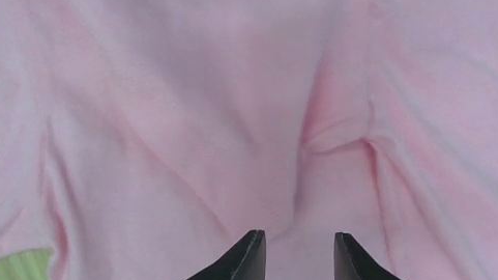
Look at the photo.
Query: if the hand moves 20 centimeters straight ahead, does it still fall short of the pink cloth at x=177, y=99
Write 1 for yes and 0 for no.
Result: 0
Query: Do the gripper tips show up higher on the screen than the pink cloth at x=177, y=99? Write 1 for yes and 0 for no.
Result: 0
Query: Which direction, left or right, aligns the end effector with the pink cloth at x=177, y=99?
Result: left
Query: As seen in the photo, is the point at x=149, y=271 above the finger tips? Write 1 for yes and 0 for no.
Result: 0
